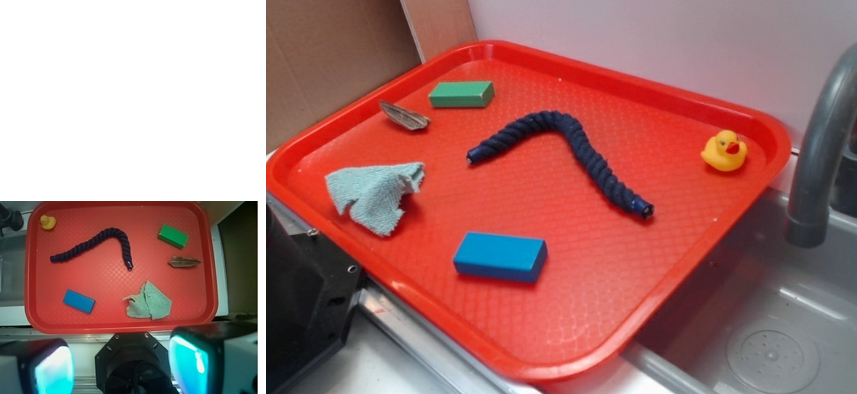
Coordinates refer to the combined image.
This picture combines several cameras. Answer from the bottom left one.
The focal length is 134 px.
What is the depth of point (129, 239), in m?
0.291
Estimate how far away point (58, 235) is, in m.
0.288
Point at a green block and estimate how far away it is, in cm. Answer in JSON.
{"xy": [173, 235], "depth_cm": 28.4}
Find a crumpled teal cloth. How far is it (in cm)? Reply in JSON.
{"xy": [148, 302], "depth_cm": 27.6}
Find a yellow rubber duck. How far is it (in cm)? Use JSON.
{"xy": [48, 222], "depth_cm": 27.5}
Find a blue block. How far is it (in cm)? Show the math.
Location: (79, 300)
Endpoints: (65, 295), (92, 307)
Size in the image = sqrt((92 - 65)^2 + (307 - 295)^2) = 30 px
True size ≈ 6.2 cm
Depth = focal length * true size / size in the image = 134 * 6.2 / 30 = 27.7 cm
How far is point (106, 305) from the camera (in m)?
0.284
